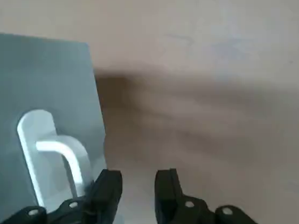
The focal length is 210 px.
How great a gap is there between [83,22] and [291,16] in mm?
334

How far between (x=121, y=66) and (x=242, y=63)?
20.5 cm

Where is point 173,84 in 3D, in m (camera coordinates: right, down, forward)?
(0.042, -0.048, 0.360)

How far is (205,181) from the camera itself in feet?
1.273

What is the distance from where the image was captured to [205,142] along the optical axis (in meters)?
0.369

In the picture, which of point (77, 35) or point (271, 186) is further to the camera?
point (77, 35)

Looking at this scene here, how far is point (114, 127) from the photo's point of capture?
0.419 metres

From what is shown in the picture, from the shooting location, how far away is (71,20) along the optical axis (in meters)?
0.388

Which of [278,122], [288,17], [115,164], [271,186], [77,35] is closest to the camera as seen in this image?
[288,17]

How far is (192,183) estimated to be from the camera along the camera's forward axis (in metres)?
0.398

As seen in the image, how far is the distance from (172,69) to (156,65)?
29 millimetres

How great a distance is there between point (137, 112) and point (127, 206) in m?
0.222

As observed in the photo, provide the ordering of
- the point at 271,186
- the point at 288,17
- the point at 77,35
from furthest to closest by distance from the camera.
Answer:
the point at 77,35 → the point at 271,186 → the point at 288,17

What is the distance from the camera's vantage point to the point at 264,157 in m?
0.345

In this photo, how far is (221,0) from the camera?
307 millimetres

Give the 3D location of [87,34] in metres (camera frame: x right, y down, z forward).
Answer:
(-0.114, -0.144, 0.386)

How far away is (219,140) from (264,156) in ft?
0.256

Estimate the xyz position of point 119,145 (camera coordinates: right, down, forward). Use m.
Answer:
(-0.062, 0.068, 0.426)

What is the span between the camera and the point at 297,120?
316mm

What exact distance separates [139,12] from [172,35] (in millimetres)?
68

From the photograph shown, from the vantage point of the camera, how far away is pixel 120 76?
15.24 inches

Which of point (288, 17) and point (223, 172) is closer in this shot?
point (288, 17)
